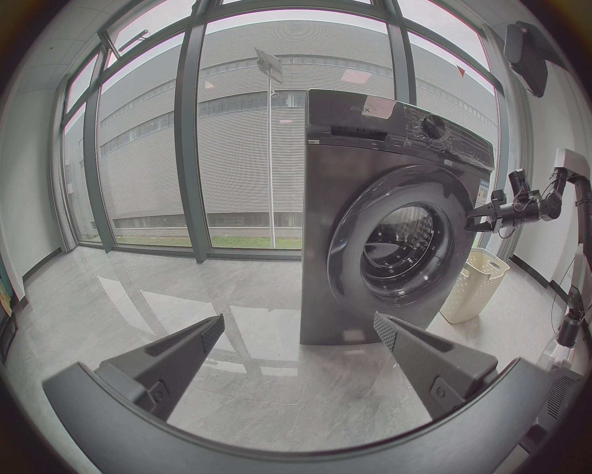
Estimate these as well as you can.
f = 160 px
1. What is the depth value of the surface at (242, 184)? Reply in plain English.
The estimated depth of the surface at (242, 184) from the camera is 1056 millimetres.
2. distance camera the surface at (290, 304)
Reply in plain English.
Relative to the camera, the surface at (290, 304) sits at a depth of 807 millimetres.
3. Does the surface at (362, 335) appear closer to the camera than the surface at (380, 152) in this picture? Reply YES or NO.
NO
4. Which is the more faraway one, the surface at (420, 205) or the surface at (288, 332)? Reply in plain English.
Checking the surface at (420, 205) against the surface at (288, 332), the farther from the camera turns out to be the surface at (288, 332).
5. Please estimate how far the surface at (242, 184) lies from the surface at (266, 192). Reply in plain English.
The real-world distance between the surface at (242, 184) and the surface at (266, 192) is approximately 178 millimetres.
